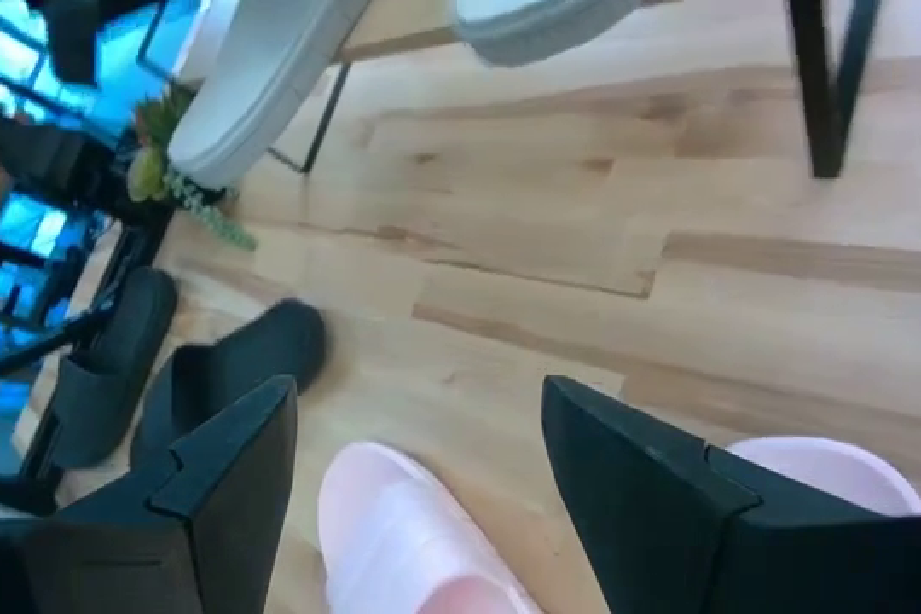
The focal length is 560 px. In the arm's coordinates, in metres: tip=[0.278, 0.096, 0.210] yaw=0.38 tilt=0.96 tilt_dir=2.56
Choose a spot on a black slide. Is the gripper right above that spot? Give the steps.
Black slide: pixel (210, 374)
Spot straight below the gripper: (690, 476)
Offset right in the picture ≈ -0.355 m
Offset up in the picture ≈ 0.102 m
Picture right, in the arm's axes = (cos(yaw), sin(yaw)) = (cos(0.38), sin(0.38)) = (0.929, 0.371)
Picture up, in the arm's axes = (-sin(yaw), cos(yaw)) = (-0.371, 0.929)
Move = offset right × picture right + offset up × picture up = -0.355 × (0.929, 0.371) + 0.102 × (-0.371, 0.929) = (-0.368, -0.037) m
Target = tip + move = (0.278, 0.096) + (-0.368, -0.037) = (-0.090, 0.059) m
Length of the move = √((-0.368)² + (-0.037)²) = 0.370 m
Lined up (within 0.02 m)? 0.370 ≥ 0.02, so no
